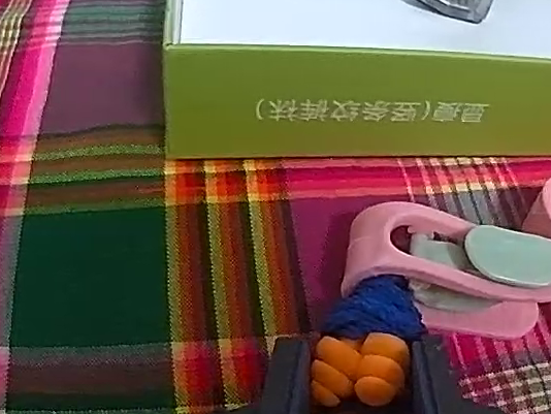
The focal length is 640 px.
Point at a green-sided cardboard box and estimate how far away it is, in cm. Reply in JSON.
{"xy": [297, 49], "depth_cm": 13.8}
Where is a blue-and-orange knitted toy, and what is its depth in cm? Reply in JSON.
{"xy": [360, 356], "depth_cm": 11.8}
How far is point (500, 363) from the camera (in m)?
0.14
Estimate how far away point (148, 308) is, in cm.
13.3
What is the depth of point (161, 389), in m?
0.12
